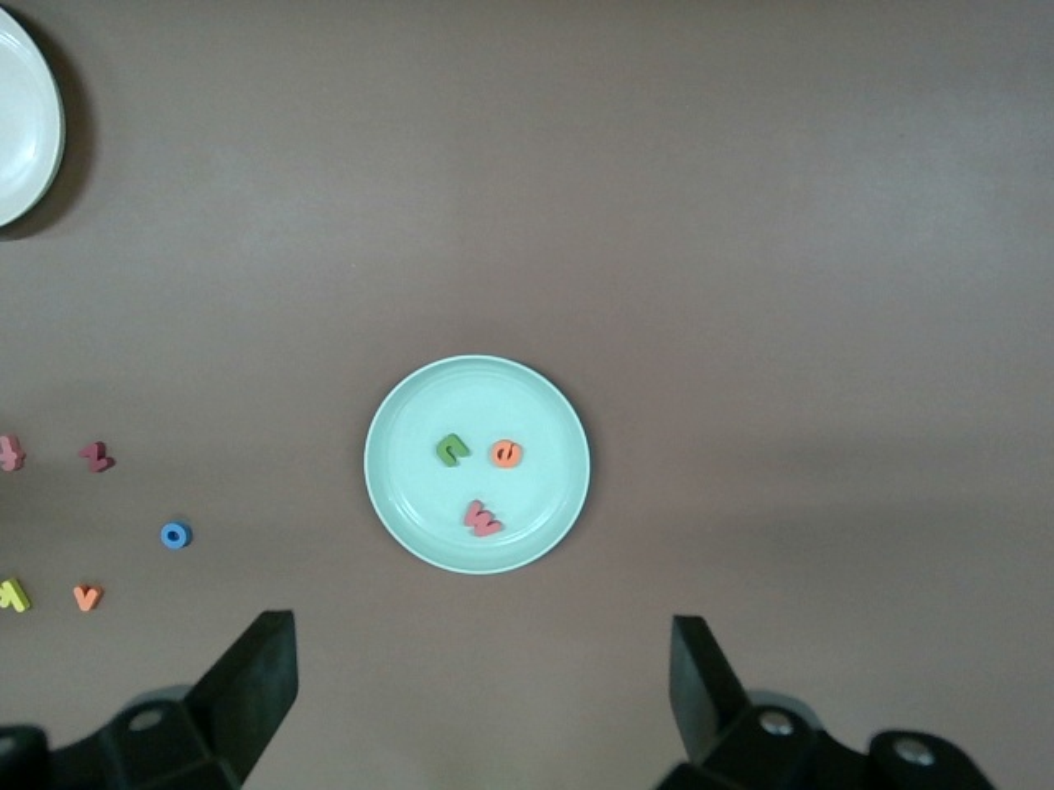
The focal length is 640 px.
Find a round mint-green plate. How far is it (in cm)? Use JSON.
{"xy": [478, 399], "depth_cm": 57.1}
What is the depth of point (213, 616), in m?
0.62
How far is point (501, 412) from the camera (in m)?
0.57
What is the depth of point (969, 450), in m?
0.57
